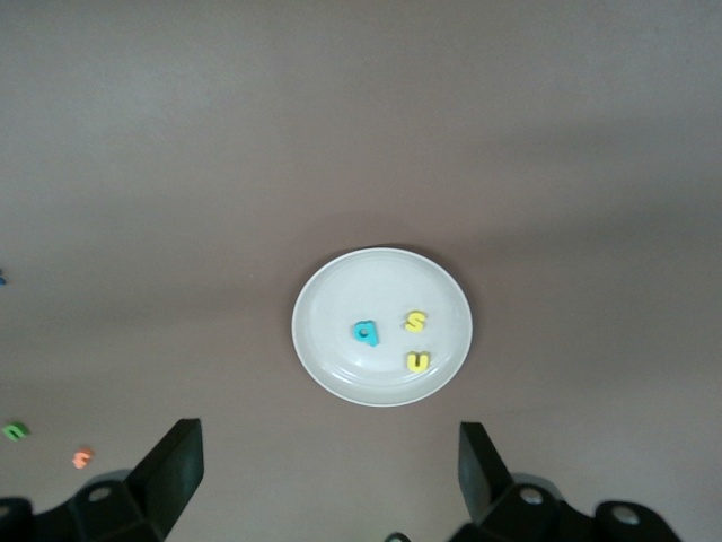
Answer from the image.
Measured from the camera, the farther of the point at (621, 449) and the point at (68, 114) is the point at (621, 449).
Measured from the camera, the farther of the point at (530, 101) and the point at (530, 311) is the point at (530, 311).
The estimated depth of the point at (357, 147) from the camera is 17.2 inches.
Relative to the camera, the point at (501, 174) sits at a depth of 17.2 inches.
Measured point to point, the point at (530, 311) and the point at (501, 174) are 6.3 inches apart.
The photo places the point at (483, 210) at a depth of 17.8 inches.
